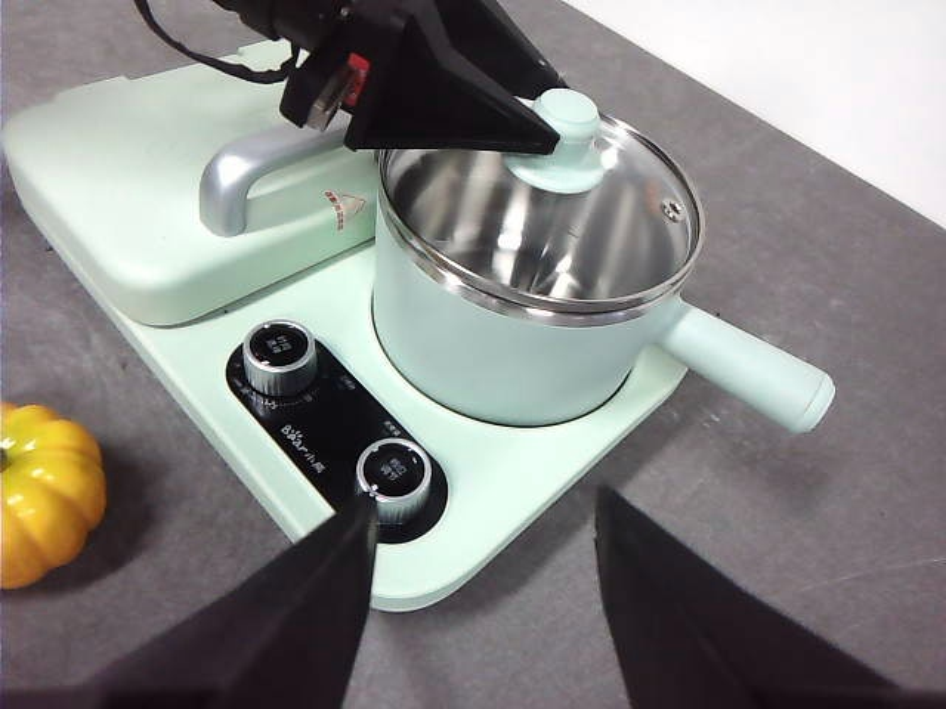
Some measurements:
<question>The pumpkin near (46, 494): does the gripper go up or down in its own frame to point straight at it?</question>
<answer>down</answer>
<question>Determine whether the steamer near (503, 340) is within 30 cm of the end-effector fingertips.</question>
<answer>yes</answer>
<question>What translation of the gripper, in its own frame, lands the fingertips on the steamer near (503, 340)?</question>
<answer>0.7 cm right, 2.6 cm down, 16.4 cm forward</answer>
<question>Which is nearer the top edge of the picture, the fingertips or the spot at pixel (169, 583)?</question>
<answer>the fingertips</answer>
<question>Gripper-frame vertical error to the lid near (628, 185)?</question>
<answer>2.9 cm up</answer>
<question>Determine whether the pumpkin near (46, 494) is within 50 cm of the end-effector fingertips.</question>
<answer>yes</answer>
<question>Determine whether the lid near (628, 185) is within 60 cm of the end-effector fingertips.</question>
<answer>yes</answer>
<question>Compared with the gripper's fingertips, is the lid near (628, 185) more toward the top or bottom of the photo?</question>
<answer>top</answer>
